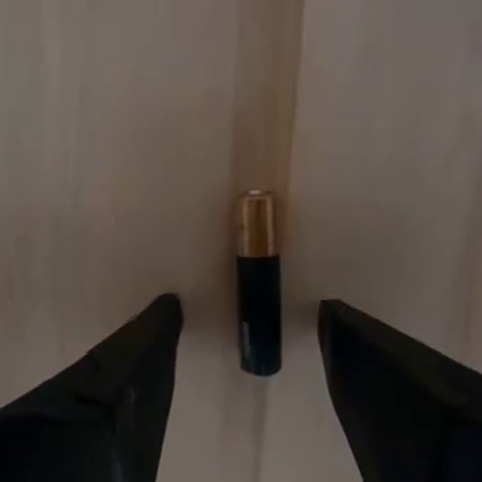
Operator: Please report the distance between the fingertips and the small battery at (260, 280). I need it in mm.
Robot: Close to 17 millimeters.
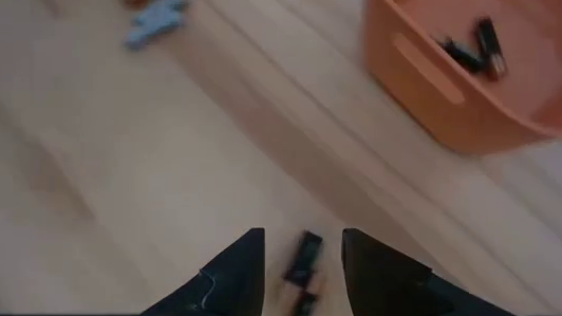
Operator: Please report the distance between the fingertips and the single dark battery at (304, 258). I need it in mm.
Robot: Close to 101 millimeters.
